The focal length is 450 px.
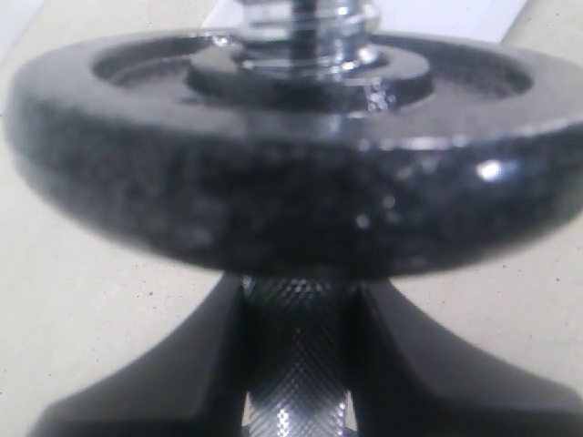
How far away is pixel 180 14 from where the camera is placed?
36.1 cm

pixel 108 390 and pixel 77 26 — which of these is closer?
pixel 108 390

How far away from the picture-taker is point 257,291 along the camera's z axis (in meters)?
0.101

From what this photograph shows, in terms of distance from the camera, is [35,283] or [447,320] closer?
[447,320]

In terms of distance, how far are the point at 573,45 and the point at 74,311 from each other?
1.084 feet

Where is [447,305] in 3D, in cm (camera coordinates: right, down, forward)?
(7.6, 5.1, 21.6)

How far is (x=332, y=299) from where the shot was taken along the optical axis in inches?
3.88

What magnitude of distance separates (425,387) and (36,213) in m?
0.342

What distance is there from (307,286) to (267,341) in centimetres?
1.6

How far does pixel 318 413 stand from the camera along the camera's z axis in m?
0.102

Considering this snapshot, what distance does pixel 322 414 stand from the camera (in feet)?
0.337

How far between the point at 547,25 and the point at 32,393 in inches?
14.74

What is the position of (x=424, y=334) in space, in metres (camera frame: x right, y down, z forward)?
(0.025, 0.025, 0.082)

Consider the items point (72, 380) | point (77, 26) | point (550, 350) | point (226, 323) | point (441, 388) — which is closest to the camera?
point (441, 388)

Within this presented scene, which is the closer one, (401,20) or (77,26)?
(401,20)

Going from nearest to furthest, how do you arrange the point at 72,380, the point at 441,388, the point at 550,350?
the point at 441,388
the point at 550,350
the point at 72,380

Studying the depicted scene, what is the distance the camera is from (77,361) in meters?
0.281

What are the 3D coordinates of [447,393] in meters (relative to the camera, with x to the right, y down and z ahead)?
(0.021, 0.026, 0.061)

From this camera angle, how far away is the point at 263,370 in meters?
0.102

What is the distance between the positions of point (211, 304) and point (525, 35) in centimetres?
23.6

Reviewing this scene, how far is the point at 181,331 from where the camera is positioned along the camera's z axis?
8.7 cm

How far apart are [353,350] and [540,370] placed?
13.8 centimetres

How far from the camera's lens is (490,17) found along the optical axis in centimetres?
25.8
